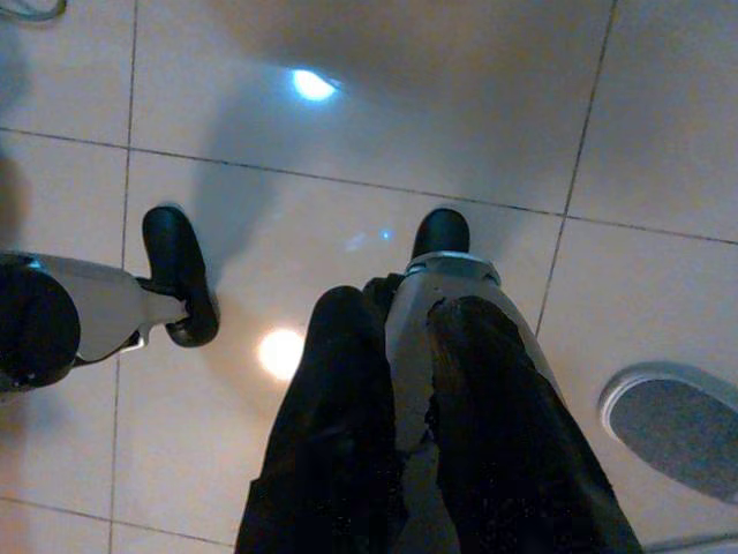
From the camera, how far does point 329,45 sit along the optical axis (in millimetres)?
546

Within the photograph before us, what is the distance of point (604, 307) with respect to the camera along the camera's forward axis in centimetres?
58.5

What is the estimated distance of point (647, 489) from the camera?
0.62 m

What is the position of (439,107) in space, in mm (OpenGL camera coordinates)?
(83, 193, -551)

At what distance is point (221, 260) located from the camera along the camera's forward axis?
63.0 cm

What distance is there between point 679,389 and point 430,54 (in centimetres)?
51.0

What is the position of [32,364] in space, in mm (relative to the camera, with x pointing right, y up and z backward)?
(-224, -61, -310)

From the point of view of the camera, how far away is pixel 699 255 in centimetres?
55.9

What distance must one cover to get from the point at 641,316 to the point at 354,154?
1.344 feet

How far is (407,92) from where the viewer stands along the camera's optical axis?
549 mm

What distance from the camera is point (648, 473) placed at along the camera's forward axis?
2.024 feet

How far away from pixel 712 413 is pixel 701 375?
48mm

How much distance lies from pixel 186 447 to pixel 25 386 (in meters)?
0.43

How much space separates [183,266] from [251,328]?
0.12 meters

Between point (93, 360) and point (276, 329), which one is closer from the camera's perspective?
point (93, 360)

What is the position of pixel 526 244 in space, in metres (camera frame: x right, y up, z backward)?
(0.194, 0.035, -0.580)

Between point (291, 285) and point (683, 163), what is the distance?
1.635 feet

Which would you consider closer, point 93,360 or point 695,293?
point 93,360

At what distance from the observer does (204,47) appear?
56.5cm

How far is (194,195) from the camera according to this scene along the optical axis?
1.995 feet
